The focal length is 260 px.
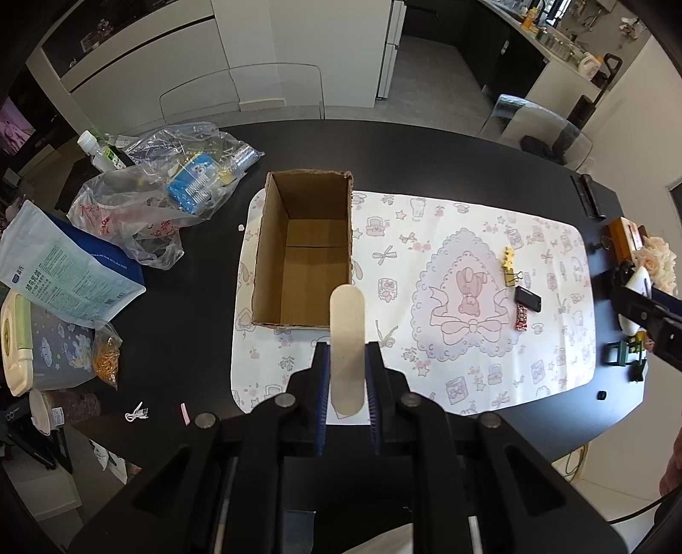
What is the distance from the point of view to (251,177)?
0.465 meters

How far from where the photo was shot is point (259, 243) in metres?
0.292

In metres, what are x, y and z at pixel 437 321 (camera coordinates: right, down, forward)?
(0.149, 0.065, 0.412)

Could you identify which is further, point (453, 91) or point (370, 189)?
point (453, 91)

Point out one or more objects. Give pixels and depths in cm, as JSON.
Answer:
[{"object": "plastic bags", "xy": [141, 212], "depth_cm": 32.8}, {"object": "printed mat", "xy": [469, 375], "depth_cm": 39.1}, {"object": "cardboard box", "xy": [304, 249], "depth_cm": 42.6}]

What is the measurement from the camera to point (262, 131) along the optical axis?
1.632ft

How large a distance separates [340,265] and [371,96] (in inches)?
59.43

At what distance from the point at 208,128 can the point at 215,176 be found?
0.180 m

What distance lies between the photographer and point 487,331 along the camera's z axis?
410mm

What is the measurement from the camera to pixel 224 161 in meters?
0.427

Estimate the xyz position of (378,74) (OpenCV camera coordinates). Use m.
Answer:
(0.187, -1.235, 1.195)

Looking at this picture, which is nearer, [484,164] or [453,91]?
[484,164]

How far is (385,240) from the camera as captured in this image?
441 millimetres

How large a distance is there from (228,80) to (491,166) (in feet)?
5.347

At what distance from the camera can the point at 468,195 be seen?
1.557ft

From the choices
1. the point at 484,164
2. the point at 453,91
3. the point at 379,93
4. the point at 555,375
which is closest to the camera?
the point at 555,375

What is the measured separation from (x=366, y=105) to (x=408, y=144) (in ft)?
4.203

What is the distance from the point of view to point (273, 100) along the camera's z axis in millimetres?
1389
